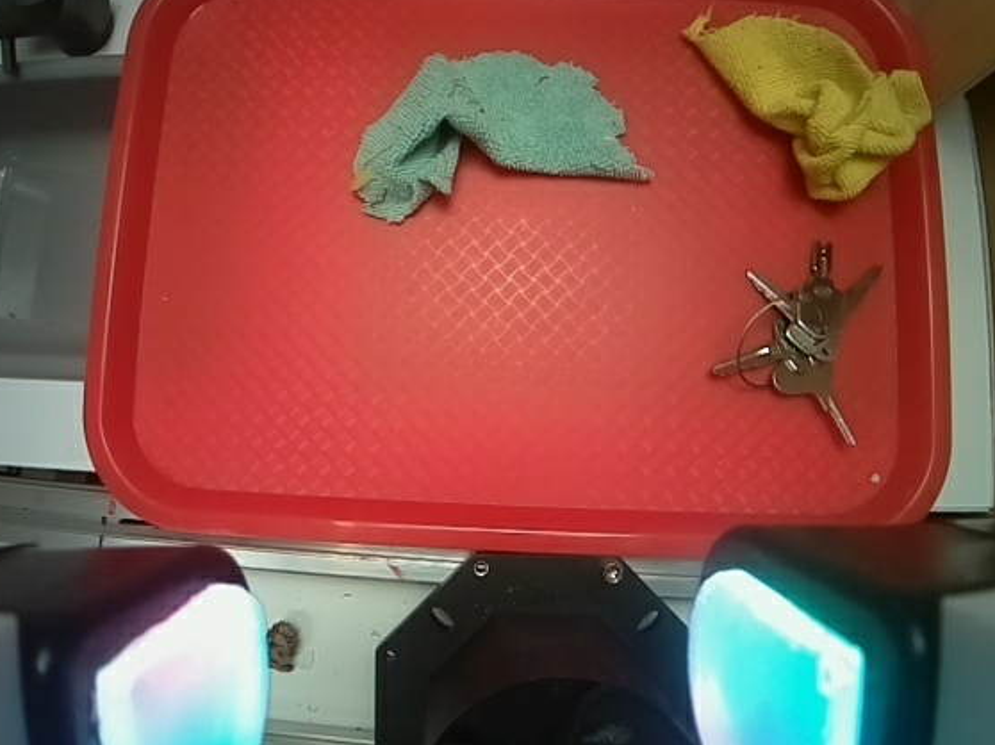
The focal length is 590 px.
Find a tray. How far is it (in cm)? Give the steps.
Pixel: (505, 489)
Edge pixels: (103, 228), (942, 261)
Apparent span = √((942 - 103)² + (261 - 228)²) = 840 px
Actual span ≈ 41.6 cm
Distance = focal length · actual span / apparent span = 590 · 41.6 / 840 = 29.2 cm
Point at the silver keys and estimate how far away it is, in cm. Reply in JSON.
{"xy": [797, 343], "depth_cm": 27.9}
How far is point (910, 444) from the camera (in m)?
0.273
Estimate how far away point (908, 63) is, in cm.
28.3
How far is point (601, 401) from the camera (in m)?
0.285
